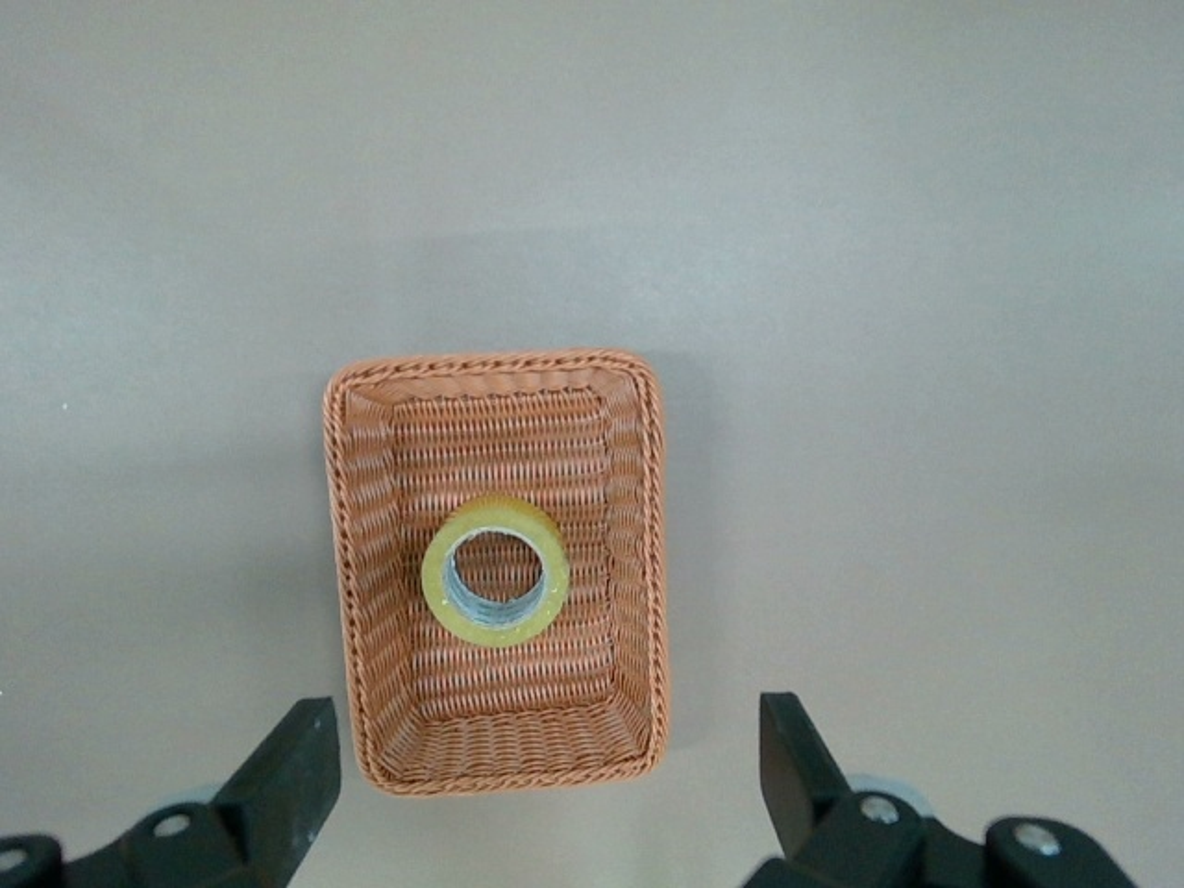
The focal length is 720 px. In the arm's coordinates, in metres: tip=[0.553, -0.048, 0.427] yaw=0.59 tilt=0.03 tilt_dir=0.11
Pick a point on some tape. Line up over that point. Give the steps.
Tape: at (494, 572)
Where the gripper would land: (562, 453)
Error right in the picture ~ -0.057 m
Error up in the picture ~ -0.099 m
Picture right, in the arm's axes = (cos(yaw), sin(yaw)) = (cos(0.59), sin(0.59)) = (0.831, 0.556)
Picture up, in the arm's axes = (-sin(yaw), cos(yaw)) = (-0.556, 0.831)
Move = error right * picture right + error up * picture up = -0.057 * (0.831, 0.556) + (-0.099) * (-0.556, 0.831) = (0.008, -0.114) m
Goal = tip + move = (0.553, -0.048) + (0.008, -0.114) = (0.561, -0.162) m
Distance to move = sqrt(0.008**2 + (-0.114)**2) = 0.114 m
Already lined up (within 0.02 m)? 0.114 >= 0.02, so no
